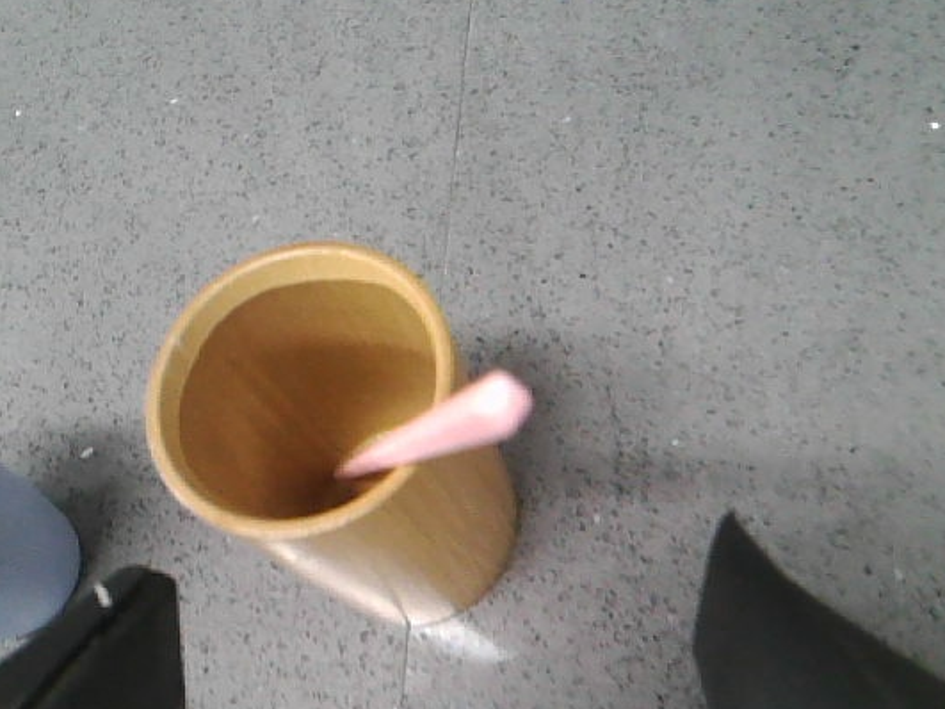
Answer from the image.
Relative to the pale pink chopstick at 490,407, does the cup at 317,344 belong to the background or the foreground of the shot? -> the background
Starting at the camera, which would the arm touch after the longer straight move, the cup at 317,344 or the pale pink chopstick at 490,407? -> the cup
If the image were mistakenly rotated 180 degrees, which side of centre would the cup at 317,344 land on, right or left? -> right
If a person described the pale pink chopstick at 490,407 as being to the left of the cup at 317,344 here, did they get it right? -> no
